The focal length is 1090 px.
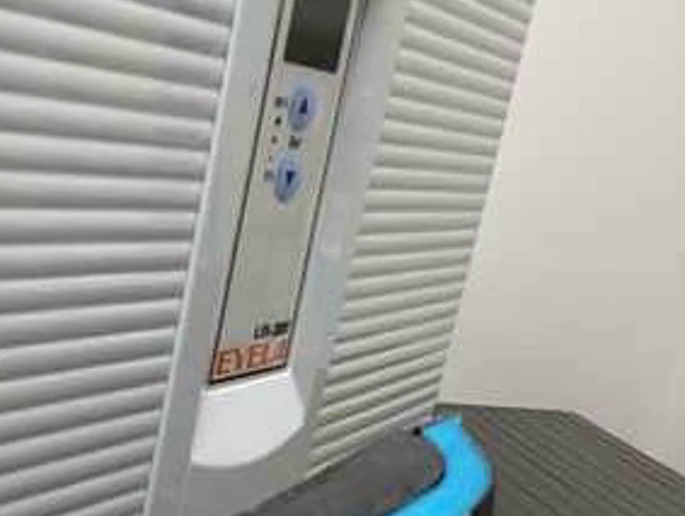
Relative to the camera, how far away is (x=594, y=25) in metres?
0.74

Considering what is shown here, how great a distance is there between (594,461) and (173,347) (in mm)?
393

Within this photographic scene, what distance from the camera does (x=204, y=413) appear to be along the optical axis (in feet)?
0.88

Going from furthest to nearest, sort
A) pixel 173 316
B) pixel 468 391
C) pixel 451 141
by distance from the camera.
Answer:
pixel 468 391 → pixel 451 141 → pixel 173 316

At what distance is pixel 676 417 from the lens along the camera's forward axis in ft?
2.94

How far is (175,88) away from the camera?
22.6 cm

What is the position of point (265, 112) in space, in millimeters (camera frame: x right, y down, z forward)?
(-18, -34, 258)

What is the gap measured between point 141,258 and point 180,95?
0.04 meters

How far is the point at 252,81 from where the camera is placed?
248 mm

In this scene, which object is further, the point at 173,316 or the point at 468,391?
the point at 468,391

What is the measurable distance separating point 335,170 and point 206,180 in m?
0.06

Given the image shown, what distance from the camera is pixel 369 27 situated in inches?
11.30

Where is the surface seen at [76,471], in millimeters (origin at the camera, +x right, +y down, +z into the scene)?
(-58, 46, 232)

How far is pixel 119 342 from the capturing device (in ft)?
0.77

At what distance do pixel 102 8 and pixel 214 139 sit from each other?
0.150ft

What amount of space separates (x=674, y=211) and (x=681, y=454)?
0.21 meters

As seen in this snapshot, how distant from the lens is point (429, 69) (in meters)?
0.32

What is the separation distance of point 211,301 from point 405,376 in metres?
0.13

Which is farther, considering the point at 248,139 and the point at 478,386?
the point at 478,386

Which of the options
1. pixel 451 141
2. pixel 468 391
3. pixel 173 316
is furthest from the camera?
pixel 468 391

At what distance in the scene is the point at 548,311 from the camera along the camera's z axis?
78.3 cm

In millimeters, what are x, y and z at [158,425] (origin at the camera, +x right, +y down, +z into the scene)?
(-44, 40, 254)
